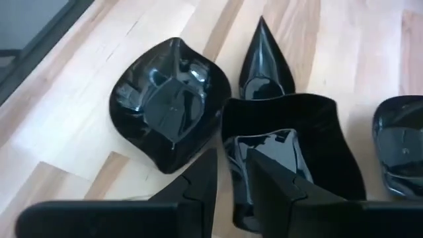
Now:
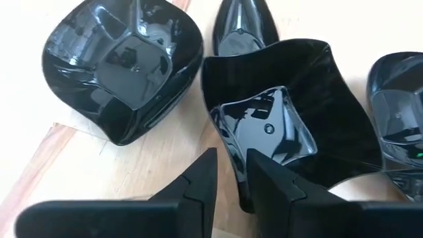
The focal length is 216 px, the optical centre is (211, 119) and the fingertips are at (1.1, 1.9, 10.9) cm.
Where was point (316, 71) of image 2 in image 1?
[321, 121]
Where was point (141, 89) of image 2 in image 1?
[178, 126]
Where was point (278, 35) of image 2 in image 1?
[293, 81]
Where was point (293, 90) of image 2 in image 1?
[301, 134]
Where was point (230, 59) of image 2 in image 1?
[250, 102]
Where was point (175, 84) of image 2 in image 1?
[209, 125]
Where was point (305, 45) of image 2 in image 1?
[313, 99]
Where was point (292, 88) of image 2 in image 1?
[300, 132]
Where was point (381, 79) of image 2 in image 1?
[387, 118]
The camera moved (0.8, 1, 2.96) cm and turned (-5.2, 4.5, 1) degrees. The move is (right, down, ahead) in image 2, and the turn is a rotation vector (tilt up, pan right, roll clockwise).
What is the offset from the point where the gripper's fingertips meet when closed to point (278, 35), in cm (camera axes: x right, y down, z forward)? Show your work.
In image 1: (293, 81)
Lens distortion: small
Without the rotation = (293, 81) rotated by (5.2, -4.5, -1) degrees = (275, 60)
Parallax in y = 60 - 35 = 25 px
Pixels from centre = 60 - 119 = -59 px
Depth = (focal length * move down - pixels from centre * move ahead) / parallax = (216 * 1 - (-59) * 2.96) / 25 = (216 - (-174.64)) / 25 = 390.64 / 25 = 15.6 cm
Right of the camera = (x - centre x) * depth / focal length = (278 - 211) * 15.6 / 216 = 4.8 cm
Down from the camera = (y - centre y) * depth / focal length = (35 - 119) * 15.6 / 216 = -6.1 cm
Offset = (right, down, depth) - fingertips = (4.8, -6.1, 15.6) - (1.1, 1.9, 10.9) = (3.7, -8.0, 4.7) cm
If I closed now, would that point be between the fingertips? no
